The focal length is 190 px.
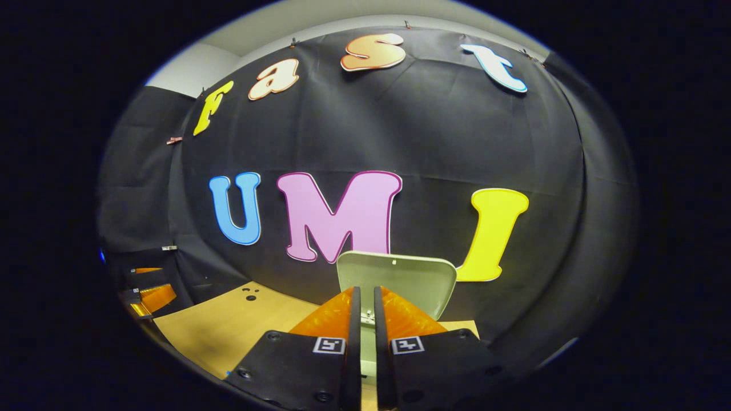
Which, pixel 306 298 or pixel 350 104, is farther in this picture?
pixel 306 298

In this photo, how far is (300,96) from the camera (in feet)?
1.354

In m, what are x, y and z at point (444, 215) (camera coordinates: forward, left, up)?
(0.399, -0.181, -0.008)

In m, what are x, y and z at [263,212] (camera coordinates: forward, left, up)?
(0.522, 0.325, 0.002)

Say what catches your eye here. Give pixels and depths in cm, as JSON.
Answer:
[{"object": "raised lid", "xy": [400, 279], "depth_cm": 25.8}]

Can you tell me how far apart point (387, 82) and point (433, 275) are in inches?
19.41

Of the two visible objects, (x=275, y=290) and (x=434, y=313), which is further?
(x=275, y=290)

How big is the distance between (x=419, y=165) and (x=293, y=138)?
1.115 ft

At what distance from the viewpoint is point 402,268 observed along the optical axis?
0.247 m

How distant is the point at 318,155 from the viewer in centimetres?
43.6

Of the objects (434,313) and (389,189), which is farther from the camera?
(389,189)

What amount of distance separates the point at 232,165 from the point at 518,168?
2.848 feet

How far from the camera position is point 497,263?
1.300 feet

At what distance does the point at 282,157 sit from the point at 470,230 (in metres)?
0.538

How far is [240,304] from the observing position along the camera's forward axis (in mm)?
551

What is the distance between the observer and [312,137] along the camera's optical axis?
430 millimetres

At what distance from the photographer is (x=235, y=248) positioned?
61.6 cm

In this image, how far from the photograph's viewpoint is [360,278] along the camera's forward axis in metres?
0.282
